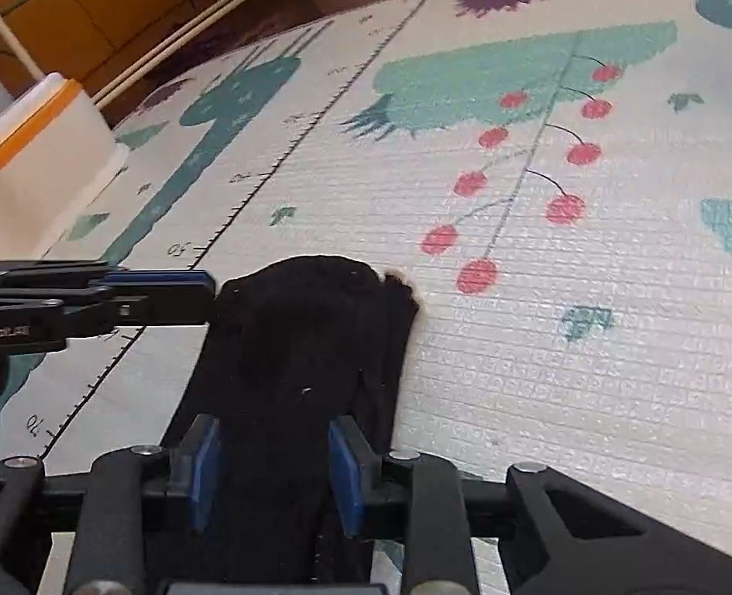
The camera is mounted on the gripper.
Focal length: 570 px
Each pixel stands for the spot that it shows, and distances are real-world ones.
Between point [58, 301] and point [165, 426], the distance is 0.16 metres.
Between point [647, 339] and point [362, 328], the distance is 0.14 metres.
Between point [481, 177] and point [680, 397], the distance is 0.21 metres.
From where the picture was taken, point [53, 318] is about 0.20 metres away.
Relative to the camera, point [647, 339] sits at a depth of 0.23 metres.
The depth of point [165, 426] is 0.34 metres.
